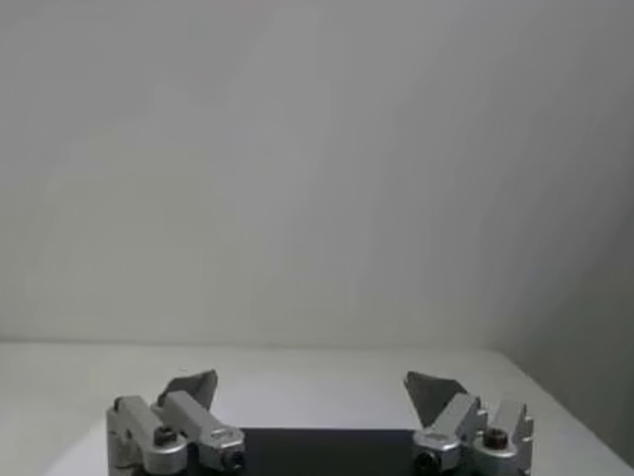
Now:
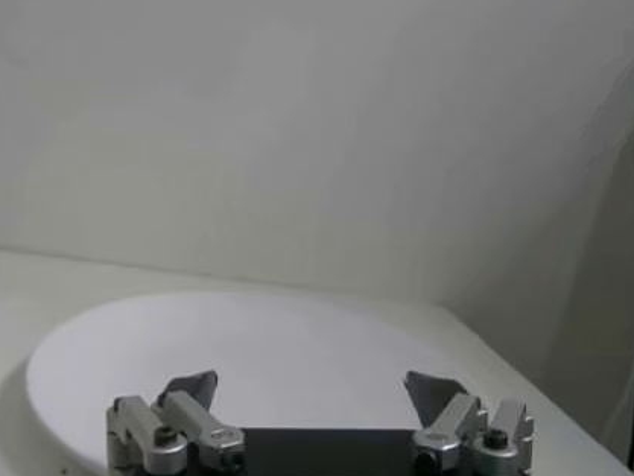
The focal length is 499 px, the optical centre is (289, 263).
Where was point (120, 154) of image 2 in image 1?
[134, 231]
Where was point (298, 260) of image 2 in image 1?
[331, 318]
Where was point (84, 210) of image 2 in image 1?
[104, 292]
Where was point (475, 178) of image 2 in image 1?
[515, 207]
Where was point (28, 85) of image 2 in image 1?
[36, 175]
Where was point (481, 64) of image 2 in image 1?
[505, 84]
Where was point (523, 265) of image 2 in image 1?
[584, 294]
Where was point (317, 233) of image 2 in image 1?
[347, 287]
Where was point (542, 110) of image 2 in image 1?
[582, 123]
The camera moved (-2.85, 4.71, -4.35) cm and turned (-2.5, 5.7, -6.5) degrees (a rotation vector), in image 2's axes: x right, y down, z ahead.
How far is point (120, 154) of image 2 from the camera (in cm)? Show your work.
Match in image 1: (134, 231)
Lens distortion: small
With the camera's turn undone = (134, 231) rotated by (2.5, -5.7, 6.5) degrees = (83, 187)
Shift in x = 83 − 120 = -37 px
Pixels from centre = 83 − 289 = -206 px
Depth = (focal length × move right − pixels from centre × move ahead) / shift = (499 × (-2.85) − (-206) × (-4.35)) / (-37) = (-1422.15 − 896.1) / (-37) = -2318.25 / (-37) = 62.7 cm
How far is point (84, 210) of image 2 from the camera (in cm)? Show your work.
Match in image 1: (104, 292)
Lens distortion: small
With the camera's turn undone = (104, 292) rotated by (2.5, -5.7, 6.5) degrees = (44, 246)
Shift in x = 44 − 84 = -40 px
Pixels from centre = 44 − 289 = -245 px
Depth = (focal length × move right − pixels from centre × move ahead) / shift = (499 × (-2.85) − (-245) × (-4.35)) / (-40) = (-1422.15 − 1065.75) / (-40) = -2487.9 / (-40) = 62.2 cm
